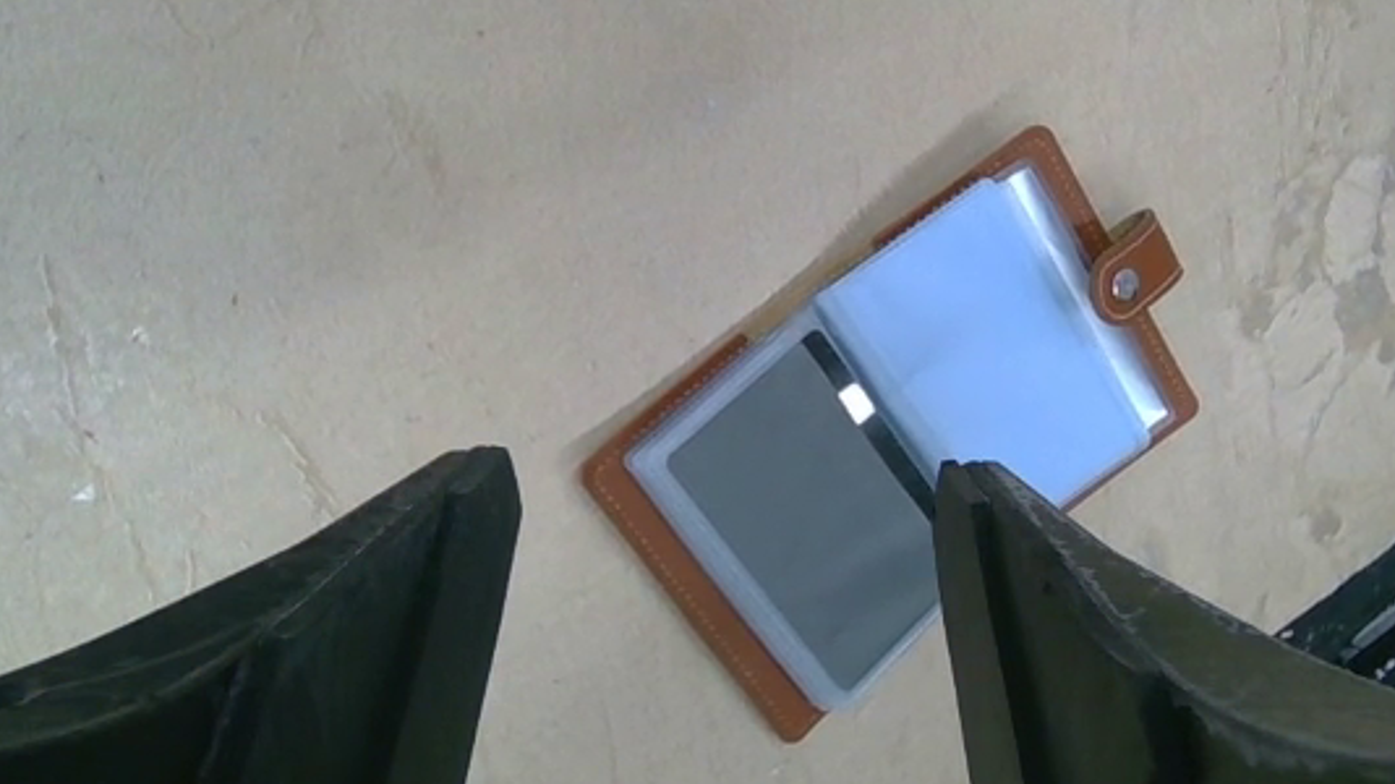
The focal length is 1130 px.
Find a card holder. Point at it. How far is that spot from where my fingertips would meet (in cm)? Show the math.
Where the fingertips would meet: at (722, 479), depth ≈ 14.8 cm
Card holder: at (808, 623), depth ≈ 30.2 cm
Ahead = object depth - fingertip depth = 30.2 - 14.8 = 15.4 cm
Right of the fingertips ≈ 1.5 cm
Down from the fingertips ≈ 6.4 cm
Straight-line distance = √(ahead² + right² + down²) = √(15.4² + 1.5² + 6.4²) = 16.7 cm
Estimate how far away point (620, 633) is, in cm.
29.8
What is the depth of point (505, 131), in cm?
27.7
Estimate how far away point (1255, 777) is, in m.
0.054
